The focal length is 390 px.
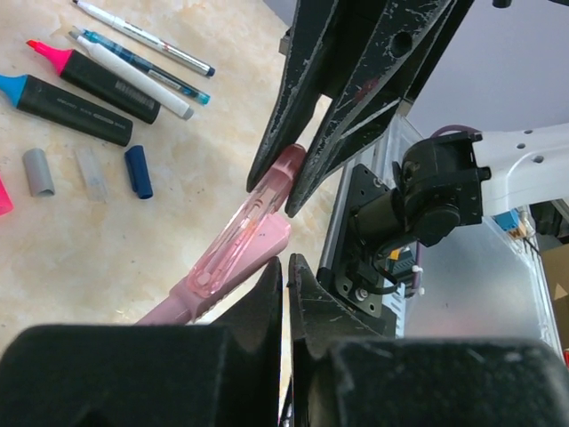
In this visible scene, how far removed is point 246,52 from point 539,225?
1349 millimetres

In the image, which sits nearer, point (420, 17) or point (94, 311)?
point (420, 17)

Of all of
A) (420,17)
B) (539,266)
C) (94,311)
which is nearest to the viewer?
(420,17)

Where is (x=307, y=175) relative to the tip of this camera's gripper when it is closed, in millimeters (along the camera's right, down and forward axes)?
(8, -35, 11)

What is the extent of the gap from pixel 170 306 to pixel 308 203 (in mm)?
305

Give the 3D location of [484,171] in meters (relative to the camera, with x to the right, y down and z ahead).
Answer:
(0.173, -0.037, 0.329)

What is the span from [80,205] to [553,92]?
67.1 cm

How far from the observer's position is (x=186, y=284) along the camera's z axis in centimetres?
12.5

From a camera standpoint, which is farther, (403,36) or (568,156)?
(568,156)

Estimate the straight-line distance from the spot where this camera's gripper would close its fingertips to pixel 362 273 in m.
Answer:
0.268

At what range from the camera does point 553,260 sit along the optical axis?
3.384 meters

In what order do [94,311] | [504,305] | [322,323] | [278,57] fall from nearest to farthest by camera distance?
[322,323]
[94,311]
[278,57]
[504,305]

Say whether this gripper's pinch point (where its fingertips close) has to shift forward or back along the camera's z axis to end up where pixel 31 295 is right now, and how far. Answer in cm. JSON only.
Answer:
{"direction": "forward", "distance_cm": 7.3}

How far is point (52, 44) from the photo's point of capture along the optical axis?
29.6 cm

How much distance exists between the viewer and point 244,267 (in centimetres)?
13.1

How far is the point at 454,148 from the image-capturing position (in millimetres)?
358

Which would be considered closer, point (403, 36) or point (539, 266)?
point (403, 36)

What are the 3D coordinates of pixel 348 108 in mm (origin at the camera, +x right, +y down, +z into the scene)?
(25, -41, 151)

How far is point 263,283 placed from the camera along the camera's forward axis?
11.2 cm

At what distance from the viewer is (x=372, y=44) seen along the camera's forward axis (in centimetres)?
14.5

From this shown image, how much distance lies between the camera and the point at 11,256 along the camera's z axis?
22.4 centimetres

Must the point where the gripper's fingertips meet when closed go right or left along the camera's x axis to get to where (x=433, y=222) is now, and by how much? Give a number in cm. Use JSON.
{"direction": "right", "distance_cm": 13.5}

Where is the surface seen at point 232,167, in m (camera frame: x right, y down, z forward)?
(-0.049, -0.044, 0.368)

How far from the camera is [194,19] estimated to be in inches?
16.51

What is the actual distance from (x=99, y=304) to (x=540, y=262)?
3.043 ft

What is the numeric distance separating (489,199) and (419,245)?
0.186m

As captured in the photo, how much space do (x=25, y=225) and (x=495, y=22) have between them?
620mm
